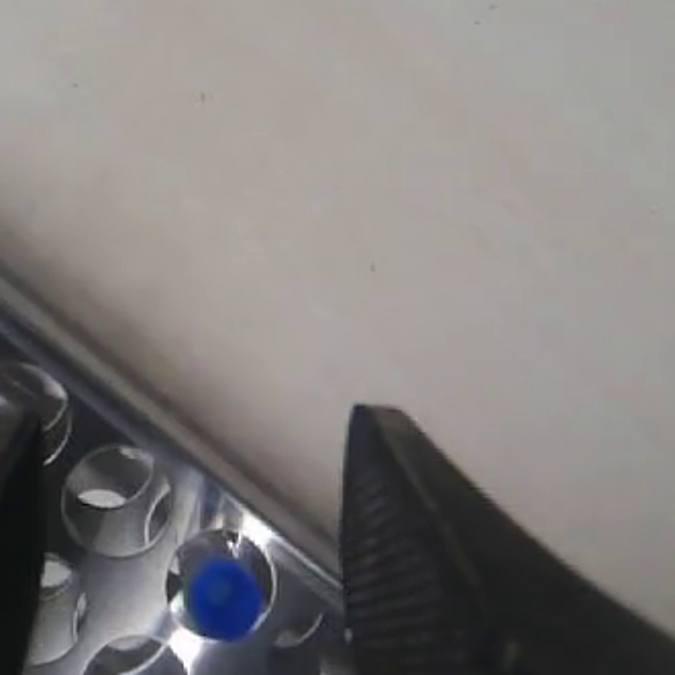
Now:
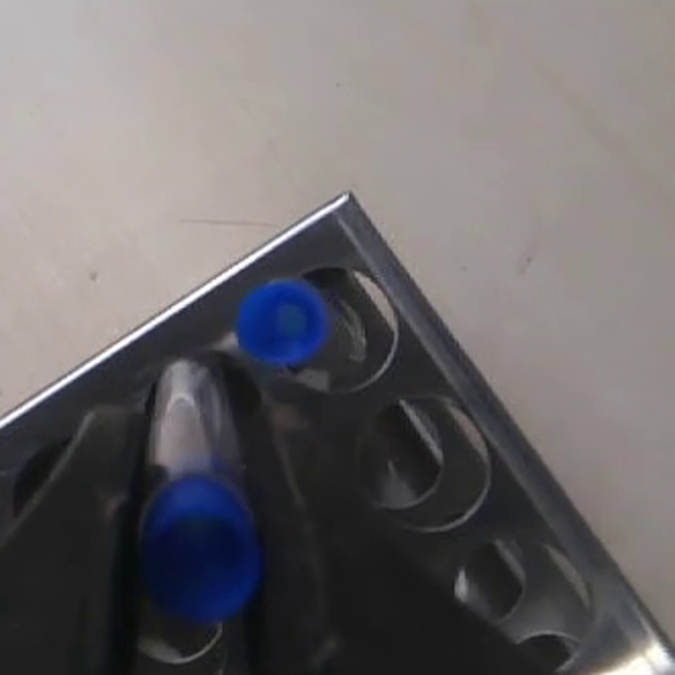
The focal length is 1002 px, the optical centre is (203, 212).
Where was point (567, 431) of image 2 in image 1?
out of view
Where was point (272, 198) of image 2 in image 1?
out of view
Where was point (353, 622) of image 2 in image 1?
on the gripper
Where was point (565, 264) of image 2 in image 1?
out of view
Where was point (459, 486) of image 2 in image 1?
out of view
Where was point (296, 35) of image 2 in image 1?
out of view
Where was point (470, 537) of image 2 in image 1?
out of view
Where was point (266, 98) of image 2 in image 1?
out of view
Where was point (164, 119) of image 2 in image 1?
out of view
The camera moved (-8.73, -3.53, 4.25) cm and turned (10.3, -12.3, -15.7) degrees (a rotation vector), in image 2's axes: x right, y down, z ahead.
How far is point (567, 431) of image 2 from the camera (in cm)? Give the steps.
In image 1: out of view, so can't triangulate
Depth ≈ 24.7 cm
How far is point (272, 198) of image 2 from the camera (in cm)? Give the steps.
In image 1: out of view, so can't triangulate
Depth ≈ 26.3 cm
